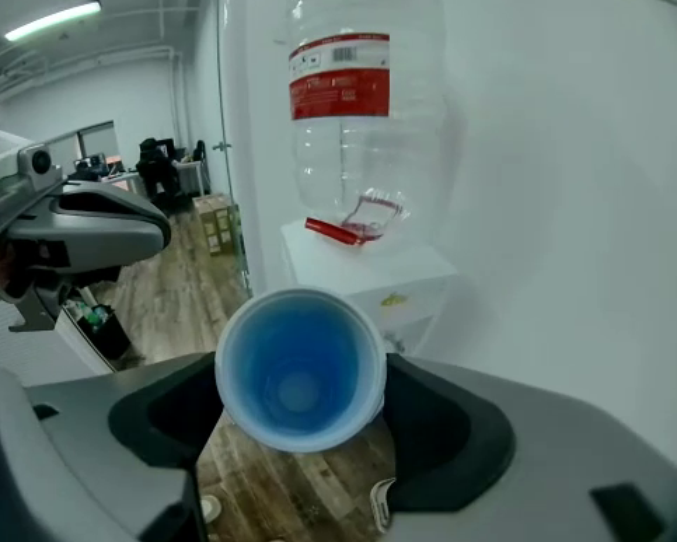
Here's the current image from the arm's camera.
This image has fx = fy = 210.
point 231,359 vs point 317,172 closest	point 231,359
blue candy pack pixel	not found
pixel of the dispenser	377,280
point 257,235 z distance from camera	859 millimetres
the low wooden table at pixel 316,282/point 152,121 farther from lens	no low wooden table in this image
